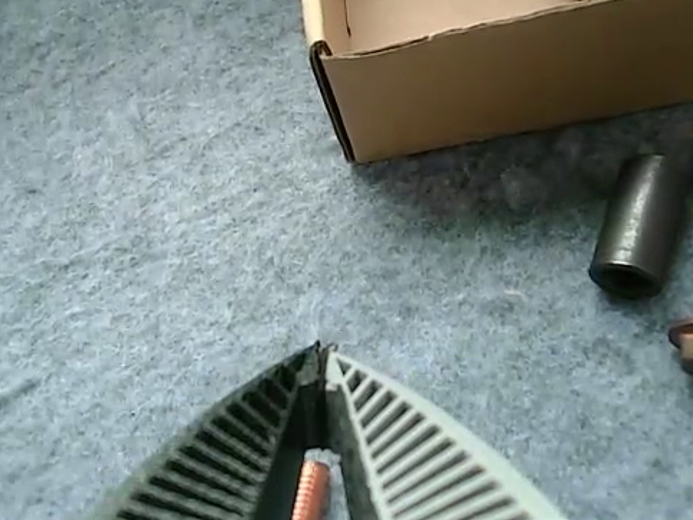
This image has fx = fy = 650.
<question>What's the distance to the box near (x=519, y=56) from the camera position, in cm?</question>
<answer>16.5 centimeters</answer>
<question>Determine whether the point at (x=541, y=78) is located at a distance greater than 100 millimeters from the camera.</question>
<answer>Yep</answer>
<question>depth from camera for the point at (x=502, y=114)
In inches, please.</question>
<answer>7.4 inches</answer>
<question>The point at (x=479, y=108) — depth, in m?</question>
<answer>0.184 meters</answer>
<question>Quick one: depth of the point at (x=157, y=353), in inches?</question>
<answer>7.6 inches</answer>
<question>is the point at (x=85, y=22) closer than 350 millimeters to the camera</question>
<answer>Yep</answer>
